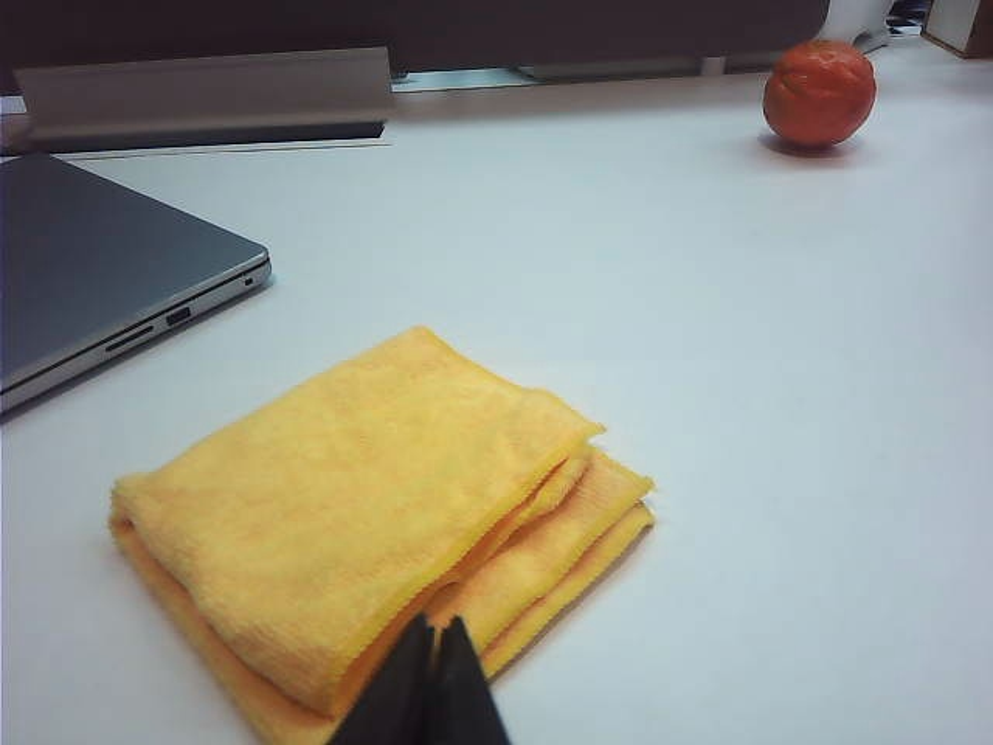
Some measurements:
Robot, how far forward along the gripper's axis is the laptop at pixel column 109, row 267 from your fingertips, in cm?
about 31.4 centimeters
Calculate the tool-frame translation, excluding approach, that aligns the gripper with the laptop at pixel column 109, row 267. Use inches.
8.9 inches left, then 3.2 inches down
